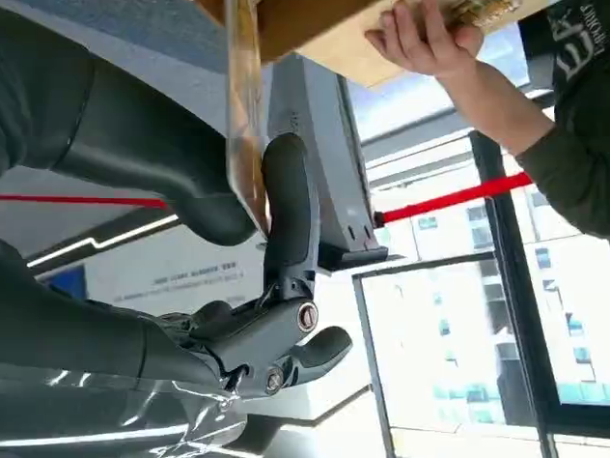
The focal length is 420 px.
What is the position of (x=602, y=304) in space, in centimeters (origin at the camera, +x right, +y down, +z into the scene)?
(198.9, 50.9, 291.3)

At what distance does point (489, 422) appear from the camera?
3420mm

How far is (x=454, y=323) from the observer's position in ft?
11.86

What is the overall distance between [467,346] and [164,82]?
305.6 cm

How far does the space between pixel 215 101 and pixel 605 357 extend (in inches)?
118.84

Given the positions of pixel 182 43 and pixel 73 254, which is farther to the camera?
pixel 73 254

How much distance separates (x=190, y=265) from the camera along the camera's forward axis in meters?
3.96

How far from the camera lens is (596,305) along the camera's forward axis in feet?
9.63

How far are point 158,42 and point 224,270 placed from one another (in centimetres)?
233.3

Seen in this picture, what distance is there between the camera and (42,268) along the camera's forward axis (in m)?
4.55

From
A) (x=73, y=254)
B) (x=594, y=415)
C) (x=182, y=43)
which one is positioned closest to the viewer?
(x=182, y=43)

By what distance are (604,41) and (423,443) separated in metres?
3.73

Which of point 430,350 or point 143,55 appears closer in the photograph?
point 143,55

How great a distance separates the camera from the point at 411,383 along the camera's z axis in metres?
3.83

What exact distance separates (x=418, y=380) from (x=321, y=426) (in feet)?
3.33

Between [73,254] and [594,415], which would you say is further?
[73,254]

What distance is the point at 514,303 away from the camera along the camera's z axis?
122.20 inches

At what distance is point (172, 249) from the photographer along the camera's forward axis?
4075 mm

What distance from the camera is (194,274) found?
3.93 metres

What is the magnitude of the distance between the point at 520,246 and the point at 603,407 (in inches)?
45.55

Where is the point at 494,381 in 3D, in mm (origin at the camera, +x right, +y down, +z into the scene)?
(1507, 1216, 3415)

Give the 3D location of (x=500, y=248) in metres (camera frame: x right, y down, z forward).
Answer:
(1.428, 0.146, 3.160)

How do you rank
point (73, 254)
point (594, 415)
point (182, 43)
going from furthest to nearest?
point (73, 254) > point (594, 415) > point (182, 43)
